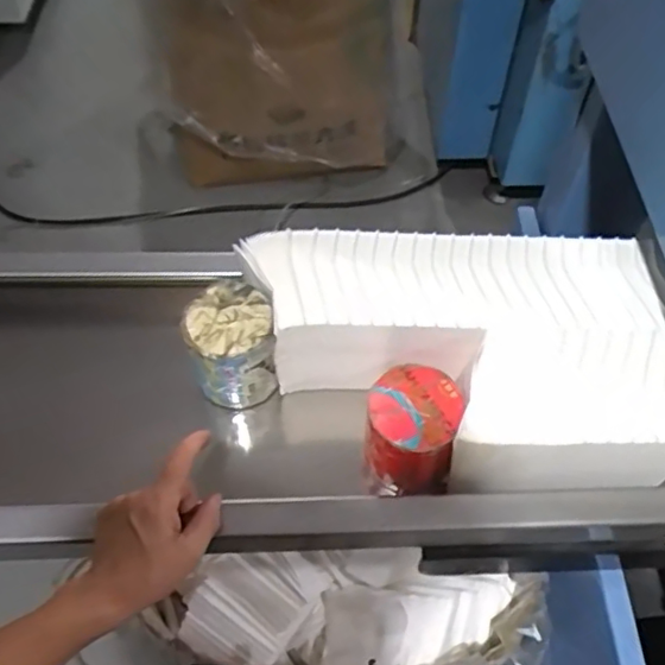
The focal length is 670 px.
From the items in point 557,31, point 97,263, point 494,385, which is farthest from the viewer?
point 557,31

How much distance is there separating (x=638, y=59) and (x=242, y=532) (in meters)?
0.61

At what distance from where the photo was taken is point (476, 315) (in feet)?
1.98

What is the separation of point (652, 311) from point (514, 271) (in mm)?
130

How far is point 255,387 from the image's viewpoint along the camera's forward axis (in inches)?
25.44

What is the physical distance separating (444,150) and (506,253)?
4.853ft

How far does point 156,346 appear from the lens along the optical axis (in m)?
0.80

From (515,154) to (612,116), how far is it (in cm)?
109.9

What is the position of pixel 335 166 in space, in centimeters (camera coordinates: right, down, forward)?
(1.0, -50.0, 206.2)

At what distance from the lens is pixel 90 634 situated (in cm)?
47.0

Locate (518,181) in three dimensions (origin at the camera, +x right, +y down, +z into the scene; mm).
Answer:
(516, -420, 1868)

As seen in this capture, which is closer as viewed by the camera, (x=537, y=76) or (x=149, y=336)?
(x=149, y=336)

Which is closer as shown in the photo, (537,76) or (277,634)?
(277,634)

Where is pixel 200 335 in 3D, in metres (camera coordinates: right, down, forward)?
(-0.118, 0.003, 0.608)

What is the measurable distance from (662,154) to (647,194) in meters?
0.04

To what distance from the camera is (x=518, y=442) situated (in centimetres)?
52.7

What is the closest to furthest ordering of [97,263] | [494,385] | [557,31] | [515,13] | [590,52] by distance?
[494,385], [97,263], [590,52], [557,31], [515,13]

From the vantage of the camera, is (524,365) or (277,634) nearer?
(524,365)

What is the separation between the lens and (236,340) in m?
0.60

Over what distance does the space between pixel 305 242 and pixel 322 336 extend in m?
0.10

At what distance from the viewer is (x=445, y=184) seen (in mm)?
2126

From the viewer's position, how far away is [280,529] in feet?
1.81

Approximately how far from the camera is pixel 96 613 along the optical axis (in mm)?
469
